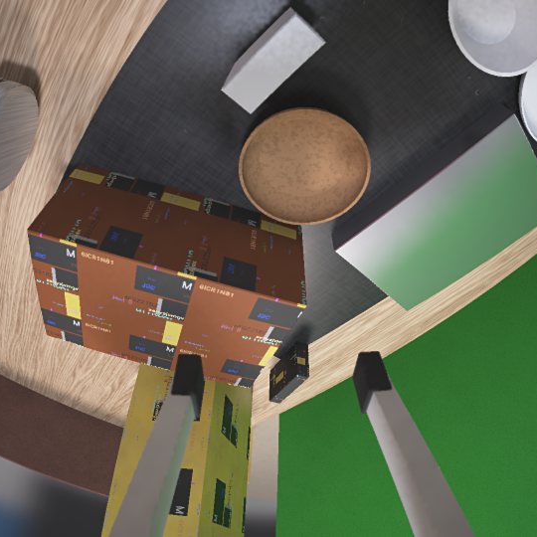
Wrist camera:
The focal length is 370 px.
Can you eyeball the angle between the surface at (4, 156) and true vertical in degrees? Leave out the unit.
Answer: 0
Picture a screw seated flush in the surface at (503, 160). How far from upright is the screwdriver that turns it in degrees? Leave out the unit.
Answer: 0
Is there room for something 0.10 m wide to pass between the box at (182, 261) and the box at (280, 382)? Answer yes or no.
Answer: No.
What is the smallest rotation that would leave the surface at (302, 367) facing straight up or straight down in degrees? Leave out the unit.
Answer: 90
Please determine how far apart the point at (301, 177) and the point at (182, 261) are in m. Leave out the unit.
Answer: 0.11
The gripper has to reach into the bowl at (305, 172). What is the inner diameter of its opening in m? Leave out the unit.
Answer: 0.09
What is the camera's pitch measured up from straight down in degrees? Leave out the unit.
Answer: 44
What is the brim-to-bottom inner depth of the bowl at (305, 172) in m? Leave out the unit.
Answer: 0.02
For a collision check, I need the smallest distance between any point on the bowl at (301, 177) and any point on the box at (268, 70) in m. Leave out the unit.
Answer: 0.02
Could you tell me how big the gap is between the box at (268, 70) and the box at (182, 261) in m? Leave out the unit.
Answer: 0.10
